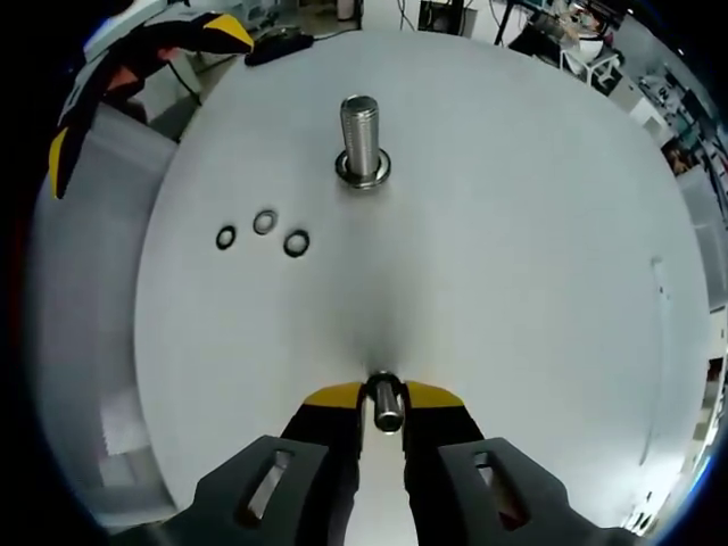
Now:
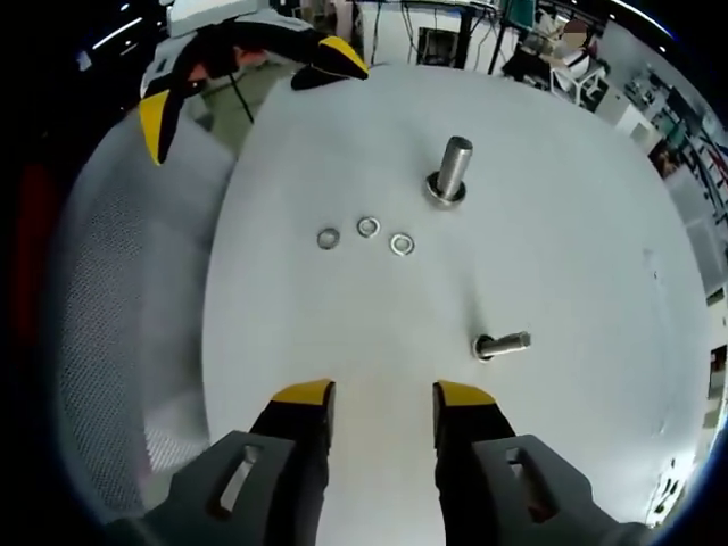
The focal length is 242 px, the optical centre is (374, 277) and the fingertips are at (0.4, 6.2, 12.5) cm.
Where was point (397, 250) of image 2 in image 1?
[291, 250]
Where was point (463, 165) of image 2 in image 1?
[370, 133]
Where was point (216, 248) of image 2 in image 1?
[146, 247]
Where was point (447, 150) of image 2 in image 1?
[345, 116]
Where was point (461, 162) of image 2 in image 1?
[365, 129]
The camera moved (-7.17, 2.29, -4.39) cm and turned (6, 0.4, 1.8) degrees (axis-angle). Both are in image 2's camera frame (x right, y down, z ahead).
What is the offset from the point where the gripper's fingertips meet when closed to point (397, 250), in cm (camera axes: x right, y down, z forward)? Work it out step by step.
In image 1: (291, 250)
Lens distortion: small
With the camera's turn undone = (291, 250) rotated by (-6, -0.4, -1.8) degrees = (289, 278)
Parallax in x = 289 - 397 = -108 px
Pixels from centre = 289 - 374 = -85 px
Depth = (focal length × move right - pixels from centre × move ahead) / parallax = (242 × (-7.17) - (-85) × (-4.39)) / (-108) = (-1735.14 - 373.15) / (-108) = -2108.29 / (-108) = 19.5 cm
Right of the camera = (x - centre x) × depth / focal length = (397 - 374) × 19.5 / 242 = 1.9 cm
Down from the camera = (y - centre y) × depth / focal length = (250 - 277) × 19.5 / 242 = -2.2 cm
From the fingertips = (right, down, depth) - fingertips = (1.9, -2.2, 19.5) - (0.4, 6.2, 12.5) = (1.5, -8.4, 7.0) cm
Between the fingers? no
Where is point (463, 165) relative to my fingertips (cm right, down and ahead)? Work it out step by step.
In image 1: (370, 133)
Lens distortion: too large to triangulate
Depth by eye ≈ 15.9 cm
Right of the camera ≈ 6.7 cm
Down from the camera ≈ -8.5 cm
From the fingertips = (right, down, depth) - fingertips = (6.7, -8.5, 15.9) - (0.4, 6.2, 12.5) = (6.3, -14.7, 3.4) cm
Between the fingers? no
